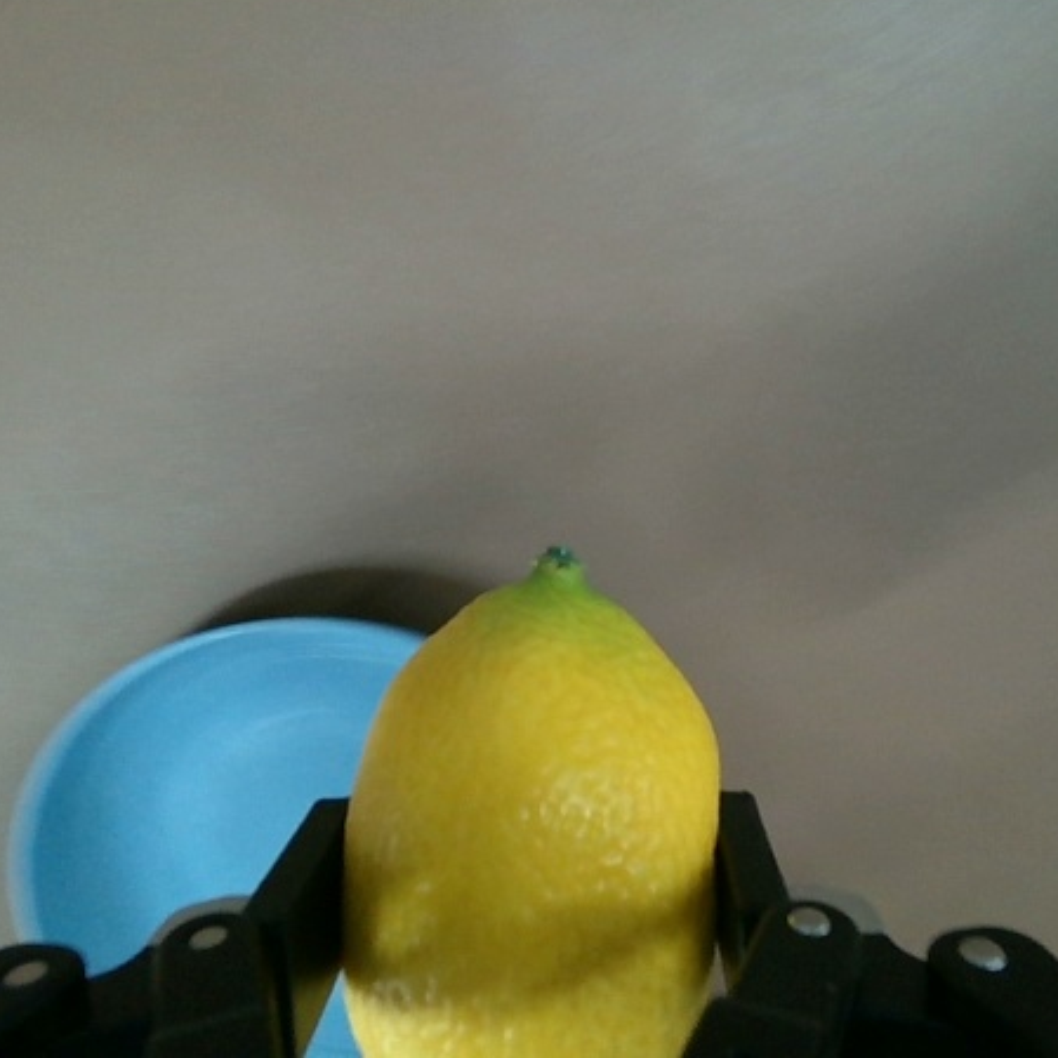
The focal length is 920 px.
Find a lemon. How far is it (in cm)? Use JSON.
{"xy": [533, 811], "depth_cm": 12.6}
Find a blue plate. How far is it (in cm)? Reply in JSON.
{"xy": [173, 785], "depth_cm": 28.8}
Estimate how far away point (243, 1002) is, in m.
0.095
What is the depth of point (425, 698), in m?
0.140
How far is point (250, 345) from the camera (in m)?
0.263
